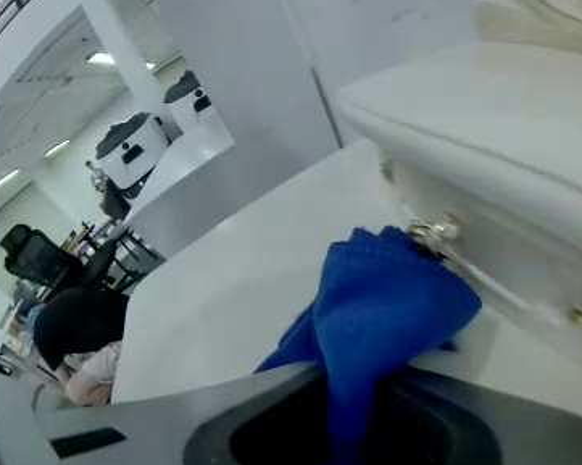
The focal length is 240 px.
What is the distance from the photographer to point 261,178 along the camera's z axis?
2.154 feet

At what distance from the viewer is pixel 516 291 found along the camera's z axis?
0.068 m

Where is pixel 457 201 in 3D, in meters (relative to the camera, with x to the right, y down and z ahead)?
(0.062, -0.013, 0.078)

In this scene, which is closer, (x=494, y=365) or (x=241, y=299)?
(x=494, y=365)

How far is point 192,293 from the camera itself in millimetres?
235

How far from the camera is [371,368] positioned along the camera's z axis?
0.274ft

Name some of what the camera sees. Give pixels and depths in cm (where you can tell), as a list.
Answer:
- tabletop (228,284): 21.6 cm
- small metal drawer knob (434,233): 9.5 cm
- blue cloth (373,322)

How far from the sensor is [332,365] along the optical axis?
0.287ft

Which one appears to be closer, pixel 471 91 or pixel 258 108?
pixel 471 91

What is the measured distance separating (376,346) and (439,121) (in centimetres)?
8.7

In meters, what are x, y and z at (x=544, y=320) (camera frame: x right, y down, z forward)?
(0.097, 0.034, 0.060)

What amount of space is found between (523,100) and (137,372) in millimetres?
322

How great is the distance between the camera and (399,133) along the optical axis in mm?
78

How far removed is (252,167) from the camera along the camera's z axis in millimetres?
635

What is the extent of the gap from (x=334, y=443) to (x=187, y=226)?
665 millimetres

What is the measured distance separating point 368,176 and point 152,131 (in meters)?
2.085

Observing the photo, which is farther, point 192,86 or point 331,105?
point 192,86

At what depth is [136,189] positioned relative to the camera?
74.22 inches
